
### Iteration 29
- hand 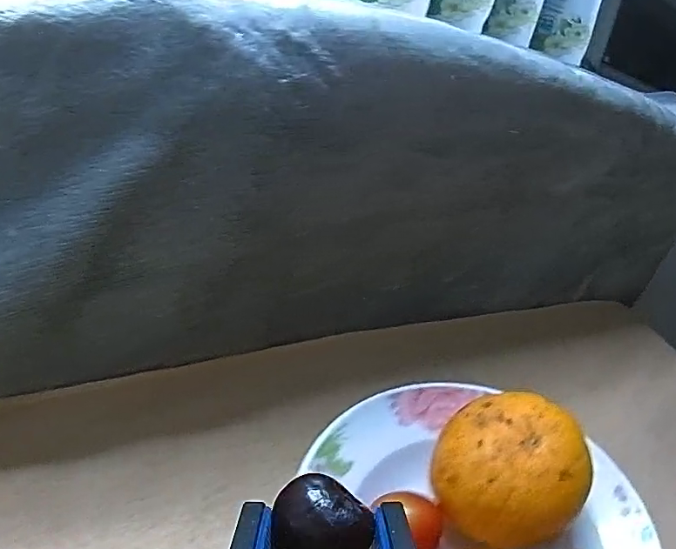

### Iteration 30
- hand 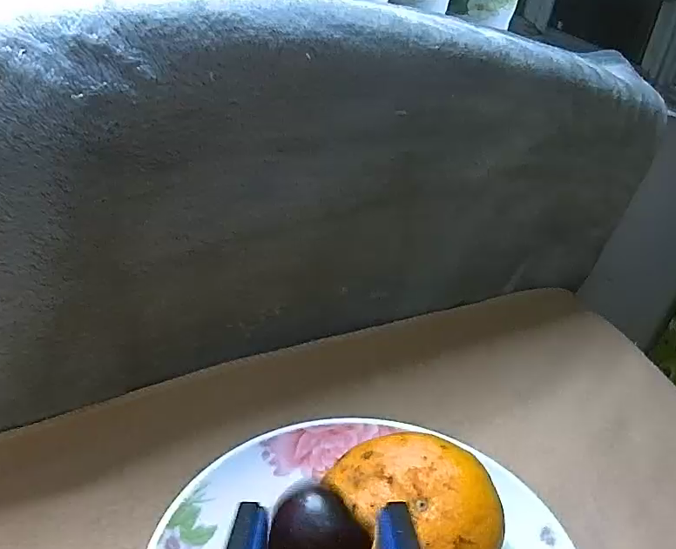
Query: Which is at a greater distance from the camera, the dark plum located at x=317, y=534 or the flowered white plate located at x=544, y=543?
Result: flowered white plate
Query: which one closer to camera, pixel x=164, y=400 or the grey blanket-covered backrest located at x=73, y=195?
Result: grey blanket-covered backrest located at x=73, y=195
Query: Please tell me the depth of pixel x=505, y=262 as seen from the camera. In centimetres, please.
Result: 35.6
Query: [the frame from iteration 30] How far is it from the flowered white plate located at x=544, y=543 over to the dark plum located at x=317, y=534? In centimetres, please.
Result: 14.6
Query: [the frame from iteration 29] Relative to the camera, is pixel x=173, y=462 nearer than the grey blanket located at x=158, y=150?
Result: no
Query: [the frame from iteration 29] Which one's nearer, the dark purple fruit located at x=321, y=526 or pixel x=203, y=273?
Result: dark purple fruit located at x=321, y=526
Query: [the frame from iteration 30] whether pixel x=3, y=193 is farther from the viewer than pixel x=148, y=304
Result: no
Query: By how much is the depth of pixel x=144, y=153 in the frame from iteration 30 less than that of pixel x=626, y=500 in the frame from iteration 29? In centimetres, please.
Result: 5.0
